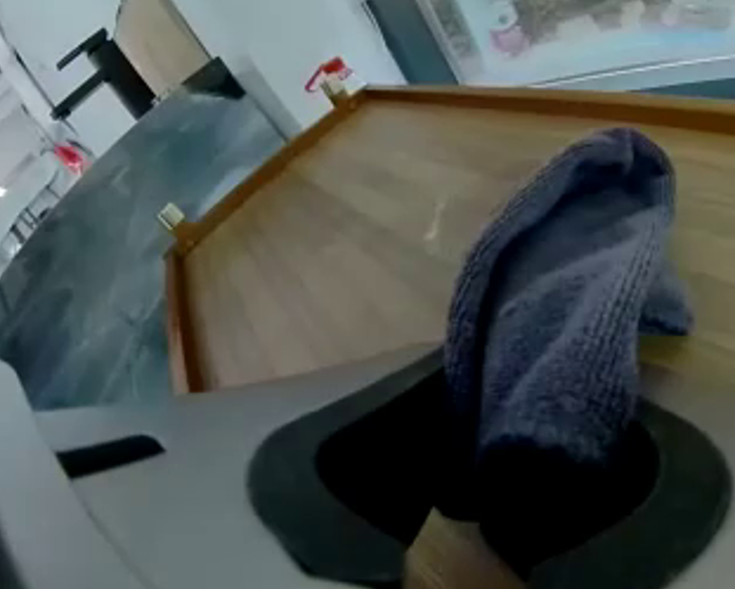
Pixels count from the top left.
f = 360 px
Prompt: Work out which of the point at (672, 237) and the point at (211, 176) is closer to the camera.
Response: the point at (672, 237)

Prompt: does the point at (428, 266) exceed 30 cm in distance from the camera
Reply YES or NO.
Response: NO

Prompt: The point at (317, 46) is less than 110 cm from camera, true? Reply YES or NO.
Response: YES

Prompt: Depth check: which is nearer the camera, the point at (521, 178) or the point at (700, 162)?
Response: the point at (700, 162)

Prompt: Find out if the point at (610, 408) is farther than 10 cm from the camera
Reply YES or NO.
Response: NO

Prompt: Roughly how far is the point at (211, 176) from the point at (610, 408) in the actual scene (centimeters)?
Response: 48.3 cm

